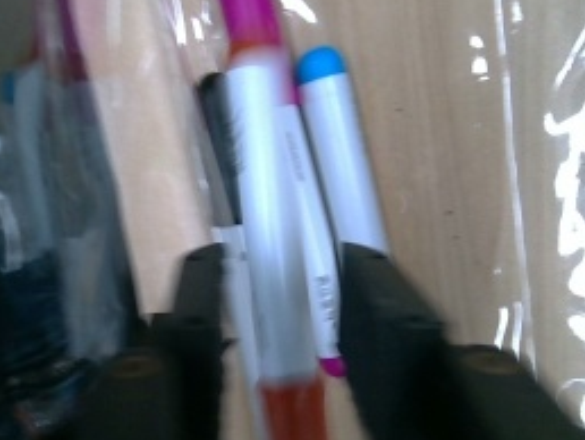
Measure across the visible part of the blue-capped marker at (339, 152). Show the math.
Physical size ≈ 1.5 cm
Endpoints: (316, 158), (364, 147)
Apparent size = sqrt((364 - 316)^2 + (158 - 147)^2) = 49 px
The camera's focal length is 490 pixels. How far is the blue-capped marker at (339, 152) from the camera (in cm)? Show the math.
Distance = focal length * physical size / apparent size = 490 * 1.5 / 49 = 15.0 cm
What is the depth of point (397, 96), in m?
0.155
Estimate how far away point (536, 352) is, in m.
0.164
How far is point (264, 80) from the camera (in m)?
0.144
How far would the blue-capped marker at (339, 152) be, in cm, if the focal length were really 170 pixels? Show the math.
Distance = focal length * physical size / apparent size = 170 * 1.5 / 49 = 5.2 cm
